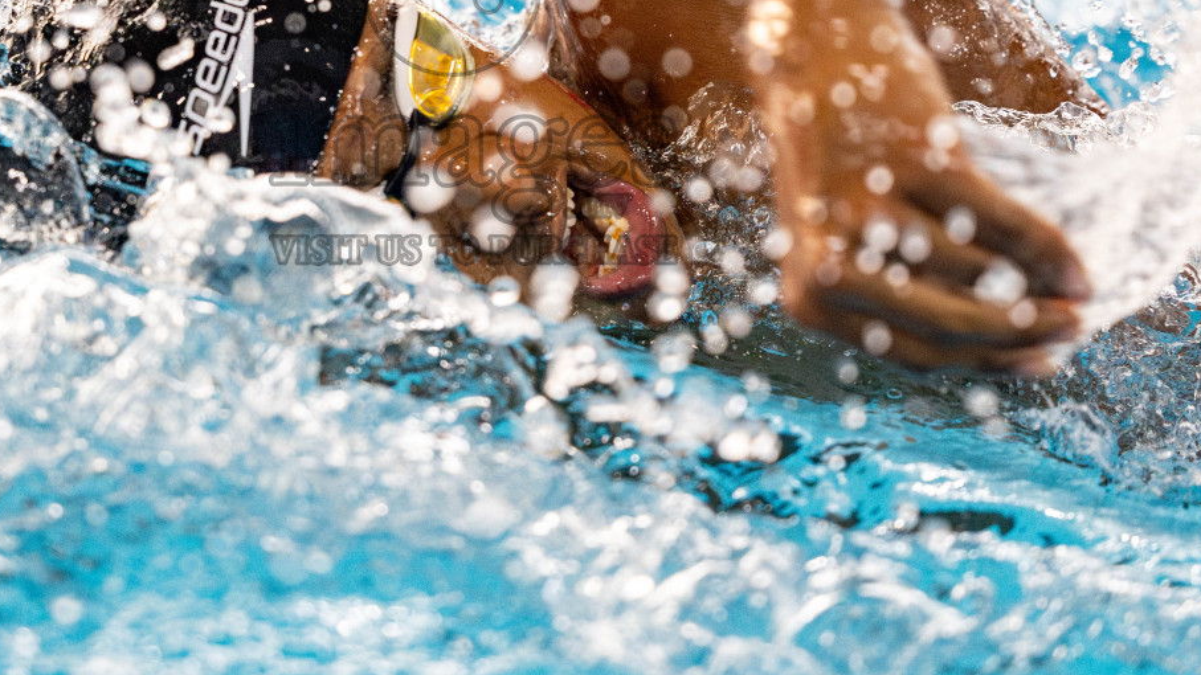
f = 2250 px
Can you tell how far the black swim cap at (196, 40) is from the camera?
about 89.8 cm
